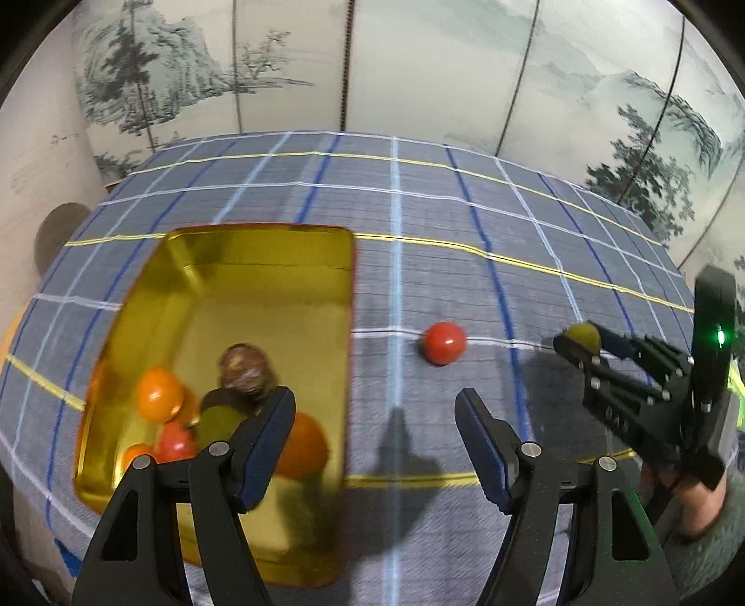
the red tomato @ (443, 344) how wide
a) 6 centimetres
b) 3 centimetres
b

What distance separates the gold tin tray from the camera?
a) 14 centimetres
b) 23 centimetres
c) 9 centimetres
b

